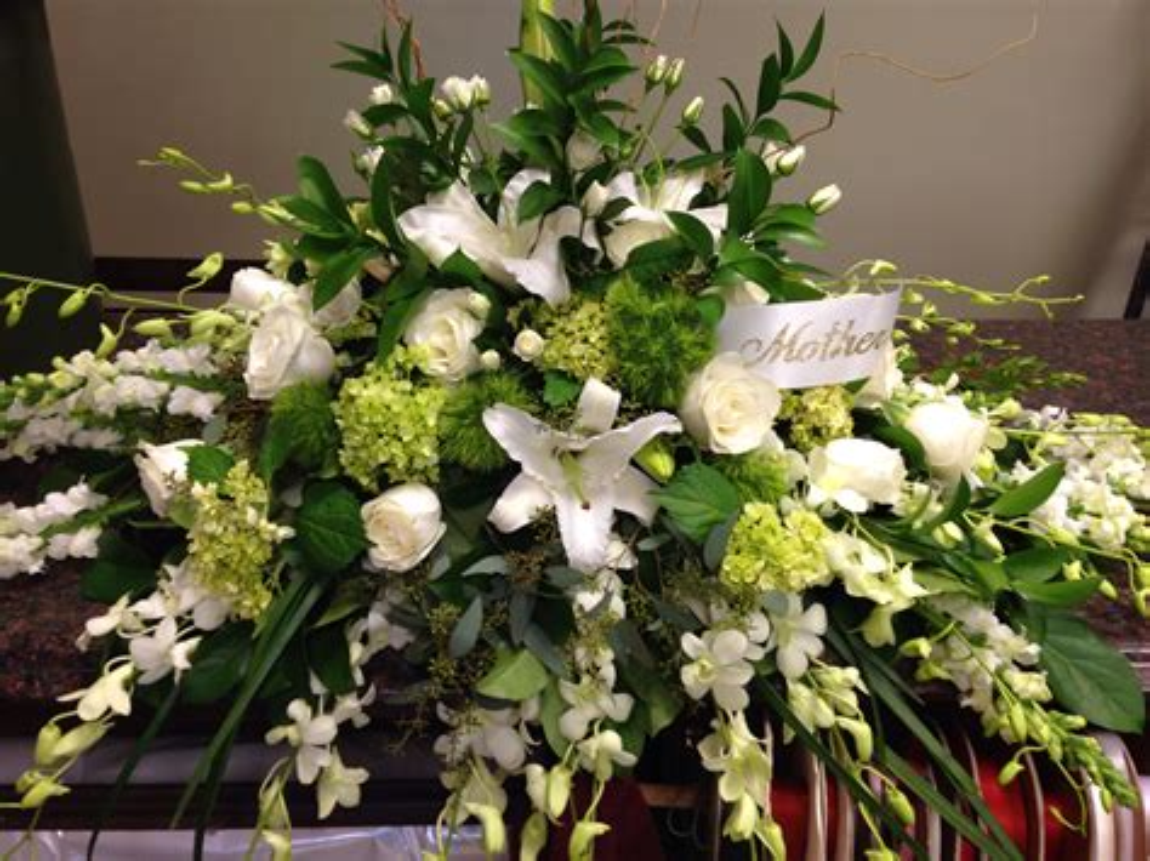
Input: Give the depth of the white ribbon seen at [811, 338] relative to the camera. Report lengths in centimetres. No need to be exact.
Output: 136cm
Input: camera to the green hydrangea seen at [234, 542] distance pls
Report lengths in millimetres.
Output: 1277mm
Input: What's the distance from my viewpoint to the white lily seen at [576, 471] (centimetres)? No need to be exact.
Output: 131cm
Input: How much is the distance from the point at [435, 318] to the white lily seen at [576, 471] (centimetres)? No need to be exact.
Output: 17cm
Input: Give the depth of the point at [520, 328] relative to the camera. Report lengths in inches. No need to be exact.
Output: 54in
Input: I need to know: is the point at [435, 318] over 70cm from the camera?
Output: yes
